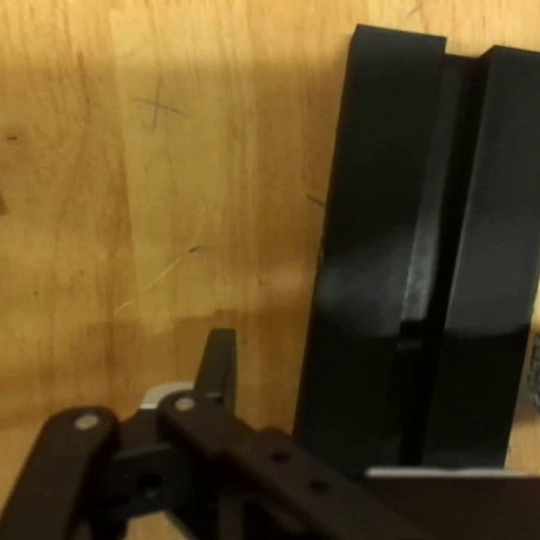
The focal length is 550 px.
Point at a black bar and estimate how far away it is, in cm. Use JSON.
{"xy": [527, 79], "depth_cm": 15.4}
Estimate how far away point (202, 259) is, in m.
0.17
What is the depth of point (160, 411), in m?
0.11
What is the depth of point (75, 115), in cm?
16.5
